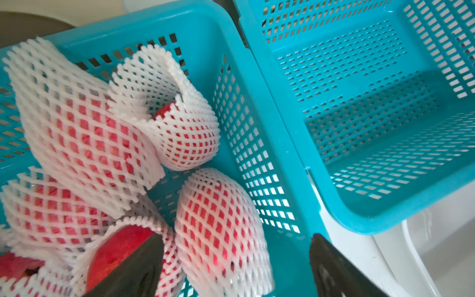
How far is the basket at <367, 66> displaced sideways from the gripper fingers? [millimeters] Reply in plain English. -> Measured sideways from the fingers, the position of the basket at <367, 66> is 218 millimeters to the right.
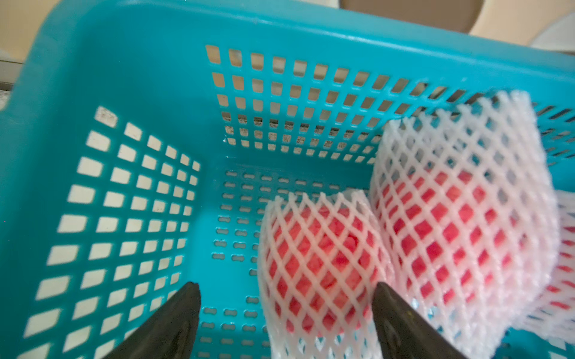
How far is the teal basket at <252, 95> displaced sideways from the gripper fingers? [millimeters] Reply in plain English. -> Measured sideways from the fingers, the position of the teal basket at <252, 95> is 20 millimeters to the left.
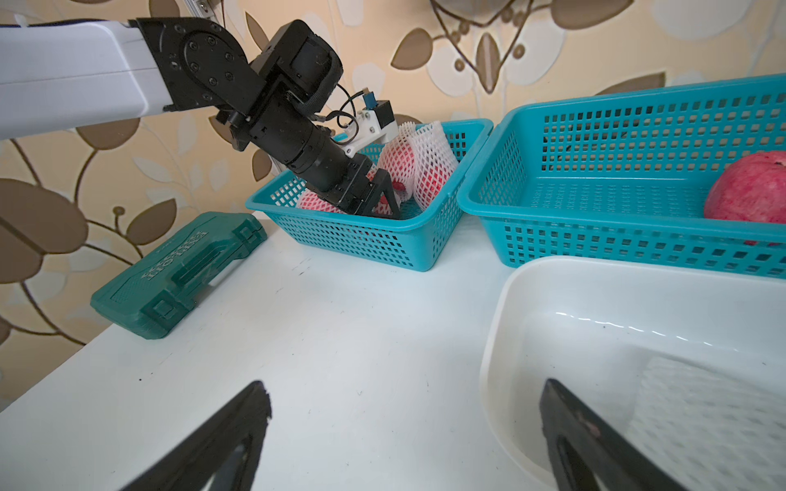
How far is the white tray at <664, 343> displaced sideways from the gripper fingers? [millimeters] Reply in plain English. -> Measured sideways from the fingers, the position of the white tray at <664, 343> is 218 millimeters to the right.
